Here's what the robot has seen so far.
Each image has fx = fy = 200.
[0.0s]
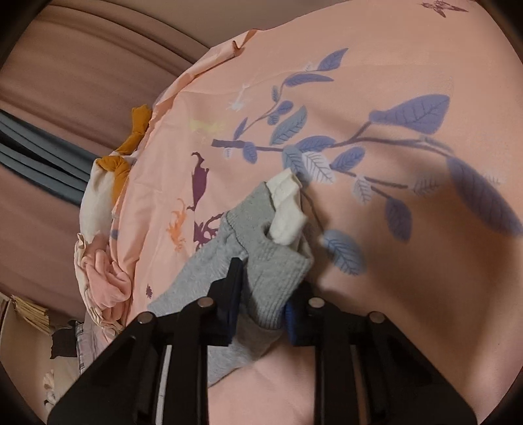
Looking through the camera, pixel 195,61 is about 94.1 cm away.
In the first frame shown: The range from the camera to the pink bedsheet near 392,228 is 10.6 cm.
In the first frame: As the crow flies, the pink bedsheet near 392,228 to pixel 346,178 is 5.3 cm.
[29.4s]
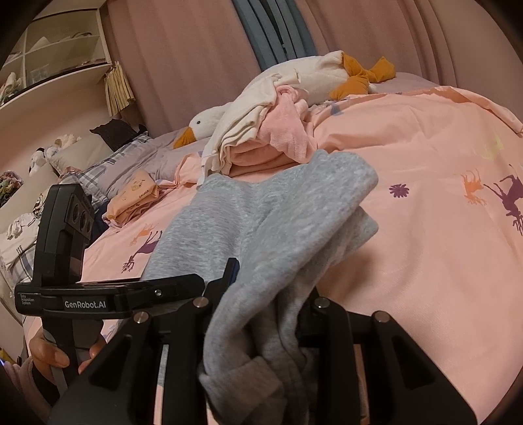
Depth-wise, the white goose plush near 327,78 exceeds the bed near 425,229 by 38.0 cm.
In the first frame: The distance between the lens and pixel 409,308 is 8.4 cm.
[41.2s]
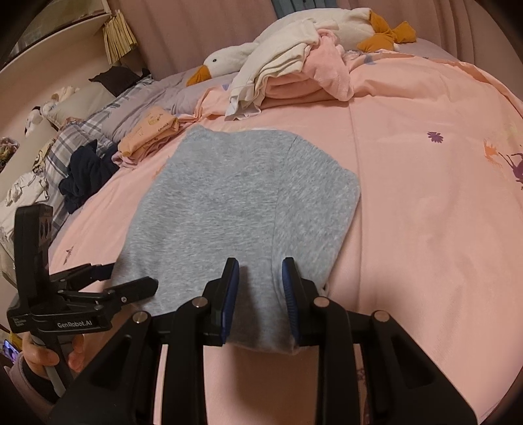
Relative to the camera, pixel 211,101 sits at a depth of 45.7 cm.
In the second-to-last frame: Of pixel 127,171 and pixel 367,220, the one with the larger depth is pixel 127,171.
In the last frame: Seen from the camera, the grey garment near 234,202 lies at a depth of 17.4 cm.
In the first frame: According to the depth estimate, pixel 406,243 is 9.7 cm from the camera.
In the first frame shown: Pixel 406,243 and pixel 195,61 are 138.9 cm apart.
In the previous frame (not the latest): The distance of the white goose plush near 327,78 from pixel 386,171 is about 47.7 cm.
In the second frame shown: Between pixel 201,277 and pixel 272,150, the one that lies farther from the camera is pixel 272,150.
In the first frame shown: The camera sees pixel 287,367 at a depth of 12.2 cm.
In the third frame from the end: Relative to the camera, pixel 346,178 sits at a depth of 13.9 cm.
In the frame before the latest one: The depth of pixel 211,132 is 76.8 cm.
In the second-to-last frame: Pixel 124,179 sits 74.4 cm from the camera.
